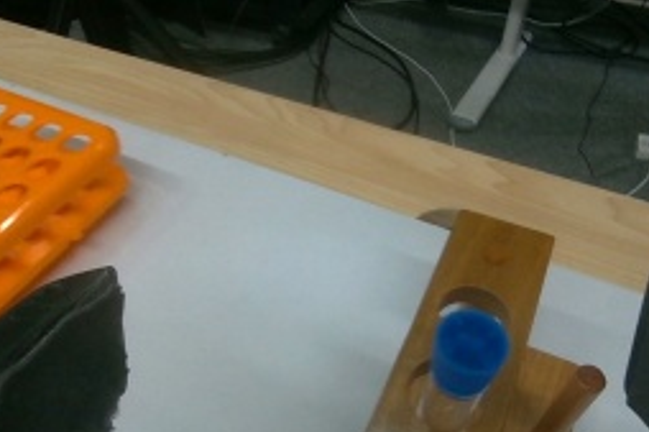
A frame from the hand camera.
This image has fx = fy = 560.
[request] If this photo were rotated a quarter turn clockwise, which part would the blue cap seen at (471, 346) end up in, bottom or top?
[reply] bottom
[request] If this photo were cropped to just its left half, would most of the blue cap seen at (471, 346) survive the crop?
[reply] no
